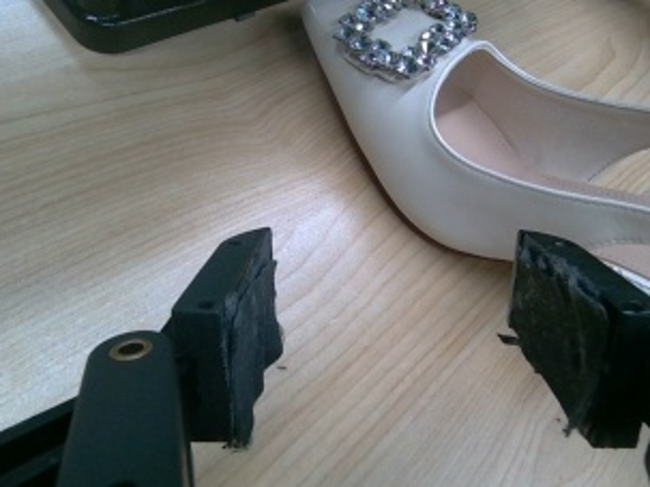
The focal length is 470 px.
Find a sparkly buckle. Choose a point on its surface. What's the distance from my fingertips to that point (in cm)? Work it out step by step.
Where the fingertips would meet: at (390, 284), depth ≈ 11.2 cm
Sparkly buckle: at (395, 65), depth ≈ 16.9 cm
Ahead = object depth − fingertip depth = 16.9 − 11.2 = 5.7 cm
Right of the fingertips ≈ 0.8 cm
Down from the fingertips ≈ -7.7 cm
Total distance = √(ahead² + right² + down²) = √(5.7² + 0.8² + (-7.7)²) = 9.6 cm
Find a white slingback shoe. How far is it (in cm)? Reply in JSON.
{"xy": [488, 144], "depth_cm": 22.3}
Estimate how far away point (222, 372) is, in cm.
7.3
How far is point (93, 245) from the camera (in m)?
0.146
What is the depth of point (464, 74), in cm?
20.9
